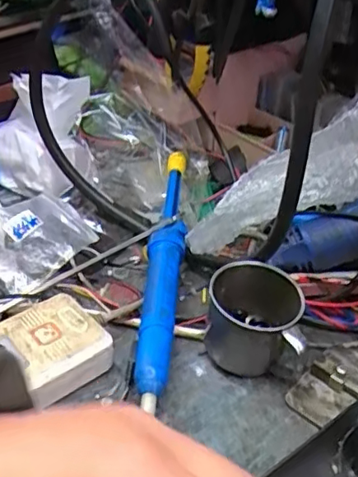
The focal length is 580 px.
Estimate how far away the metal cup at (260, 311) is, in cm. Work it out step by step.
Edges: (254, 260), (254, 377)
Real size ≈ 9.0 cm
Apparent size = 377 - 260 = 117 px
Depth = focal length * real size / apparent size = 580 * 9.0 / 117 = 44.6 cm
